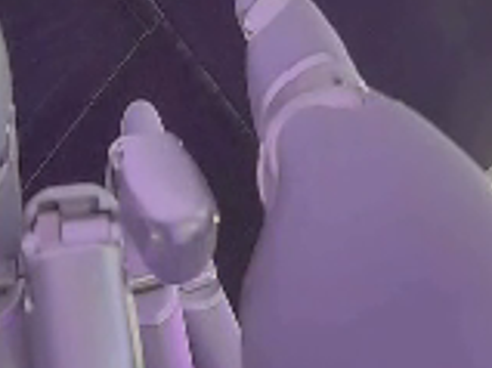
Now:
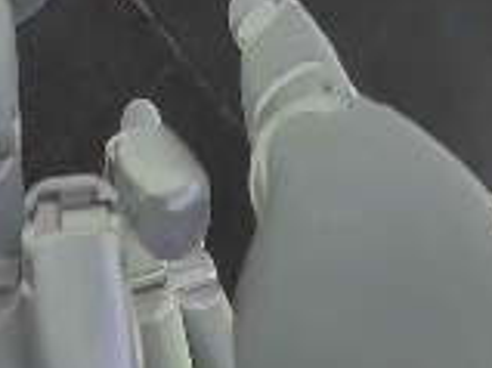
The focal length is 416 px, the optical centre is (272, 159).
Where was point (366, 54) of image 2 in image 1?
[347, 29]
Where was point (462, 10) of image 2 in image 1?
out of view
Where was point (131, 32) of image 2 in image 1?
out of view
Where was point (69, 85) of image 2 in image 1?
[51, 41]
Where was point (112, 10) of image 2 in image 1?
out of view
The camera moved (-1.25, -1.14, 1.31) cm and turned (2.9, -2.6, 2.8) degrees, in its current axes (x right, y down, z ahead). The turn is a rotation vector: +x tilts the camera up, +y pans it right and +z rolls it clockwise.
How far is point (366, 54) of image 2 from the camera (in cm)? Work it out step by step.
Match in image 1: (347, 29)
Lens distortion: too large to triangulate
Depth by eye ≈ 107.6 cm
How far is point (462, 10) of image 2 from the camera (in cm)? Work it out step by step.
Match in image 1: out of view, so can't triangulate
Depth by eye ≈ 101.9 cm
